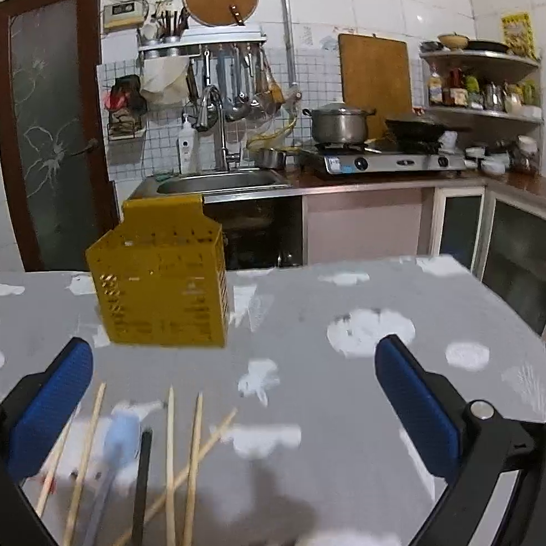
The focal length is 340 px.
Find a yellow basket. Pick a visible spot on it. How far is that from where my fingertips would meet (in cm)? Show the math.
Where the fingertips would meet: at (234, 331), depth ~ 12.9 cm
Yellow basket: at (158, 269), depth ~ 36.3 cm
Forward = object depth - fingertip depth = 36.3 - 12.9 = 23.4 cm
Right of the fingertips ~ -8.1 cm
Down from the fingertips ~ -0.1 cm
Distance = sqrt(forward**2 + right**2 + down**2) = sqrt(23.4**2 + (-8.1)**2 + (-0.1)**2) = 24.8 cm
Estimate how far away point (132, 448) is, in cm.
24.5
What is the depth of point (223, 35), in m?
1.390
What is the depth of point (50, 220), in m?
1.672
